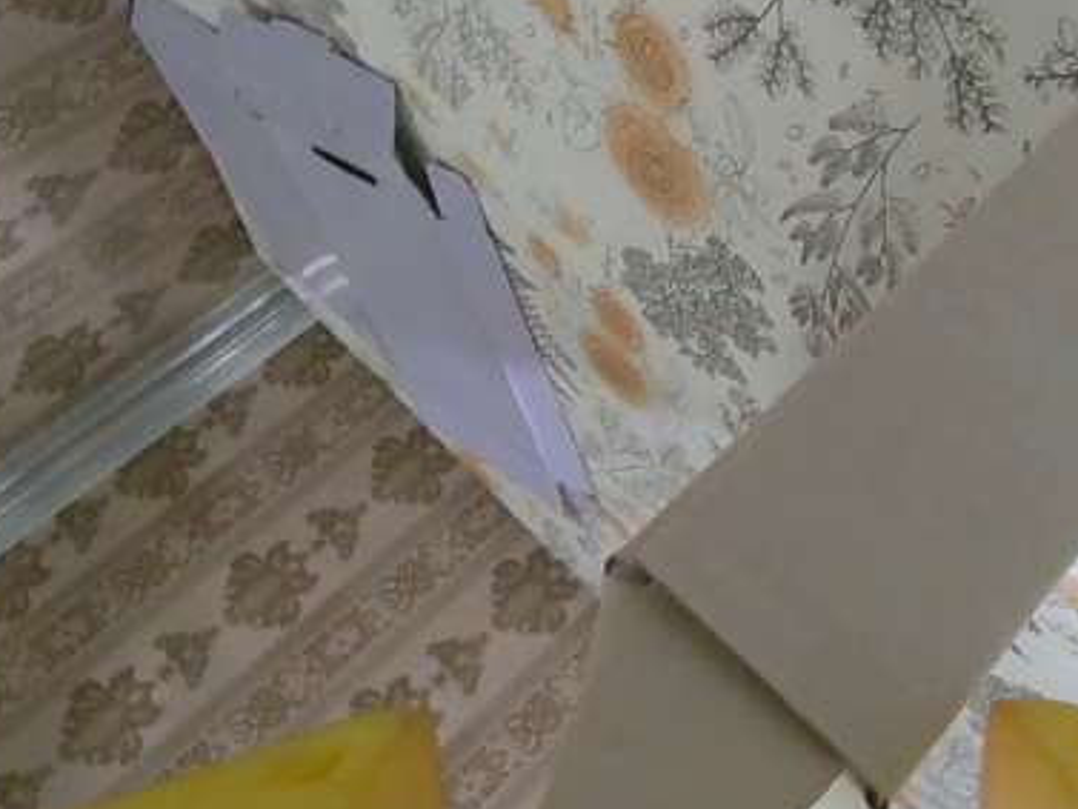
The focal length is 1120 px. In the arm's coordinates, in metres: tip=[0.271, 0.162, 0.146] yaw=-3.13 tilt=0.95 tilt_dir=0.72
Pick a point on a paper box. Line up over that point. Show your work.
Paper box: pixel (802, 621)
Where the gripper would land: (839, 631)
Gap right in the picture ≈ -0.002 m
Gap up in the picture ≈ 0.002 m
Picture right, in the arm's axes = (cos(yaw), sin(yaw)) = (cos(-3.13), sin(-3.13)) = (-1.000, -0.012)
Picture up, in the arm's axes = (-sin(yaw), cos(yaw)) = (0.012, -1.000)
Move = gap right × picture right + gap up × picture up = -0.002 × (-1.000, -0.012) + 0.002 × (0.012, -1.000) = (0.002, -0.002) m
Goal = tip + move = (0.271, 0.162) + (0.002, -0.002) = (0.273, 0.160) m
Length of the move = √(0.002² + (-0.002)²) = 0.003 m
Lined up to begin with (within 0.02 m)? 0.003 < 0.02, so yes
